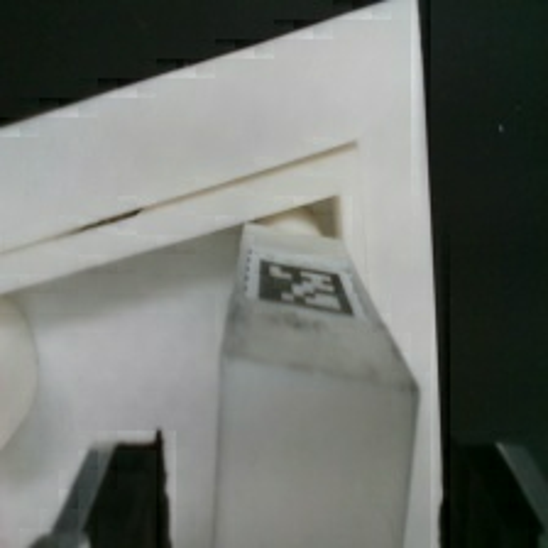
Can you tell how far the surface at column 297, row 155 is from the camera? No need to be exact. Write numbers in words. twelve centimetres
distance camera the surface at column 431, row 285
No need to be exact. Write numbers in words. thirteen centimetres
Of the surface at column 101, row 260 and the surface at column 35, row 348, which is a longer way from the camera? the surface at column 35, row 348
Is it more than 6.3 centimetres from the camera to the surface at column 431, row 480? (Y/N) Y
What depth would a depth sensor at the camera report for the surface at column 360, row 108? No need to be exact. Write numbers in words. twelve centimetres
